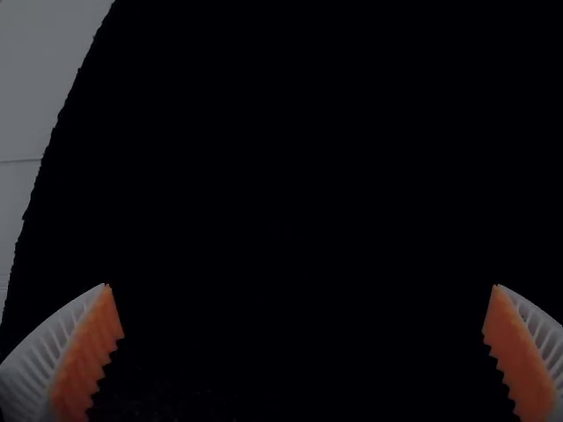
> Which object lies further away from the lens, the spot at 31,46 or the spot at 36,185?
the spot at 31,46
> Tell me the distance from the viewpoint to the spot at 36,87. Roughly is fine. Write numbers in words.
two hundred ninety-seven millimetres
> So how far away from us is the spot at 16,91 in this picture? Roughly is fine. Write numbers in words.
two hundred ninety-seven millimetres
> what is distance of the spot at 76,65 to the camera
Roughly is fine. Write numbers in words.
three hundred four millimetres
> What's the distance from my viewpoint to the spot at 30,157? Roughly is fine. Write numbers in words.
two hundred sixty-seven millimetres
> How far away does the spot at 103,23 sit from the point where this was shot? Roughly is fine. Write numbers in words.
three hundred seventeen millimetres
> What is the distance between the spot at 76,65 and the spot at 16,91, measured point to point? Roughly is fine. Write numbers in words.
fifty-seven millimetres
